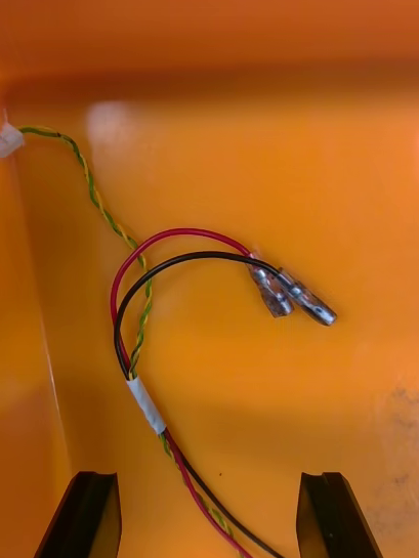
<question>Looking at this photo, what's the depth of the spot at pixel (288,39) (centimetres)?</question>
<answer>9.9 centimetres or so.</answer>
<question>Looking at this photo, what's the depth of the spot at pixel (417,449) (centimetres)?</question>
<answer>13.6 centimetres or so.</answer>
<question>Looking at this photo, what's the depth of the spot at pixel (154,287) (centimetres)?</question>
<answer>13.4 centimetres or so.</answer>
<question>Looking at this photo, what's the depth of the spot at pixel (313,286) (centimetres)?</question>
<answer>12.5 centimetres or so.</answer>
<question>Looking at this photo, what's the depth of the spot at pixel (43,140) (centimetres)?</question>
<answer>12.6 centimetres or so.</answer>
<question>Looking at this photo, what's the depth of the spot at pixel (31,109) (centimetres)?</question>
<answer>12.3 centimetres or so.</answer>
